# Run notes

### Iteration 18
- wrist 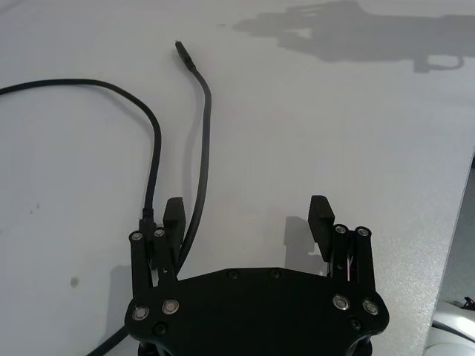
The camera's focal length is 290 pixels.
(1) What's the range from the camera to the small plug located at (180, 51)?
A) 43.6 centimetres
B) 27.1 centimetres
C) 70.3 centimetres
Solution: B
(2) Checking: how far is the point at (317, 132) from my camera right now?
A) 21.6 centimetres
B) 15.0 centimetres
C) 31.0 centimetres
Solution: A
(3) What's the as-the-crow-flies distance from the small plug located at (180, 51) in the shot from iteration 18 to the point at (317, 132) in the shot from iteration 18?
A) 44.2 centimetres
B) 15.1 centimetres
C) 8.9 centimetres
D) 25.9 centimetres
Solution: B
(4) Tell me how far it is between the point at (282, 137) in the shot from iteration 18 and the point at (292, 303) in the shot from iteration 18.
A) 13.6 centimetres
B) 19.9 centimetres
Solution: A

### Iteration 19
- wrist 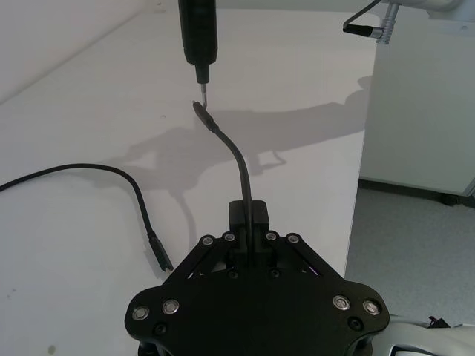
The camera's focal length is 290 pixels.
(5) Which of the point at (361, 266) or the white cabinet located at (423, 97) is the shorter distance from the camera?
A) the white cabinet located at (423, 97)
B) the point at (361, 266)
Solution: A
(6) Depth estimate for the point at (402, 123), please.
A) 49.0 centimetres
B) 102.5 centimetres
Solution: B
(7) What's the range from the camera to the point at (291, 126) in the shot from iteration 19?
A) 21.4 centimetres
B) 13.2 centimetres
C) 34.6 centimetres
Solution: C
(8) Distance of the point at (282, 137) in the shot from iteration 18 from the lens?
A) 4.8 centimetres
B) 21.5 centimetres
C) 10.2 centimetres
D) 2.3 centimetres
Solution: B
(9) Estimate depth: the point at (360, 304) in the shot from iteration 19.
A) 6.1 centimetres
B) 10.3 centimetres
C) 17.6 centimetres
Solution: B
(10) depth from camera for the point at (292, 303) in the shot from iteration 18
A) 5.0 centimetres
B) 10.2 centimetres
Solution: B
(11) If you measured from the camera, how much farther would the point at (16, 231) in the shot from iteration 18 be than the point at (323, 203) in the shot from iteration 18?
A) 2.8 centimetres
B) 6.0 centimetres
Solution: A
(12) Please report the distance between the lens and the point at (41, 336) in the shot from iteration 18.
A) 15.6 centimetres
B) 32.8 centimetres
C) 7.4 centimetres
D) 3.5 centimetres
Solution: A
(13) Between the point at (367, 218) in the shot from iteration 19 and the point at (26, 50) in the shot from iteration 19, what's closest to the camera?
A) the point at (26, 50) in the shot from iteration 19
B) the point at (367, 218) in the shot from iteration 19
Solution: A
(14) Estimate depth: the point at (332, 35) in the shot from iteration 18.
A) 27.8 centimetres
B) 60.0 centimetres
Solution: A
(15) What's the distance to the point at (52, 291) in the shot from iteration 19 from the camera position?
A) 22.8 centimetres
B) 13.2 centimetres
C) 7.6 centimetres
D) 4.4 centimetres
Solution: A
